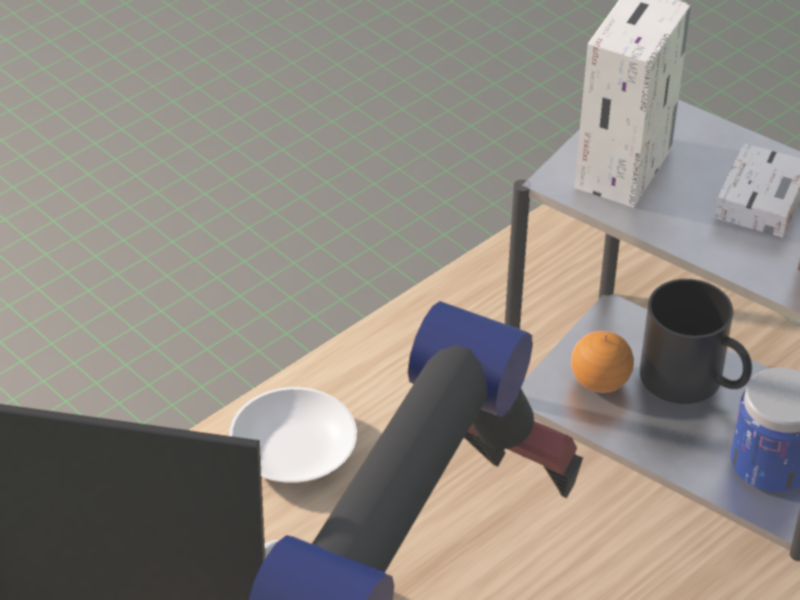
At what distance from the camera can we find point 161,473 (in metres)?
1.586

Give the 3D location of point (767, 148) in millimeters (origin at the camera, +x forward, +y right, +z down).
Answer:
(2042, 354, -146)

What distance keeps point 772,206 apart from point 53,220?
64.94 inches

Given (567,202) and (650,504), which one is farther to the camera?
(650,504)

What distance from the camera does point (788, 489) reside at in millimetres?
2109

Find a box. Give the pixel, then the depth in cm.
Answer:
(760, 191), 195.7 cm

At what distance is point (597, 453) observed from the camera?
85.21 inches

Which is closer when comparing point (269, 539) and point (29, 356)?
point (269, 539)

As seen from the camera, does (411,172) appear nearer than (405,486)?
No

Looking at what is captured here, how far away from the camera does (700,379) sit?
7.144ft

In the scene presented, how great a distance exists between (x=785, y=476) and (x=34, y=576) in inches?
30.74

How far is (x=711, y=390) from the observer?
7.220ft

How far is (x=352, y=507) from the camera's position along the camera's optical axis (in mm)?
1551

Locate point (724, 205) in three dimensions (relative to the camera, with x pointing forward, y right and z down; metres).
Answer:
(1.953, 0.299, -0.087)

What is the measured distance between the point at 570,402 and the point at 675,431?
0.370 ft

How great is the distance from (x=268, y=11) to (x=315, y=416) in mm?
1678

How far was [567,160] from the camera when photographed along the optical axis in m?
2.026

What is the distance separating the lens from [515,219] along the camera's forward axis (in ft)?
6.629
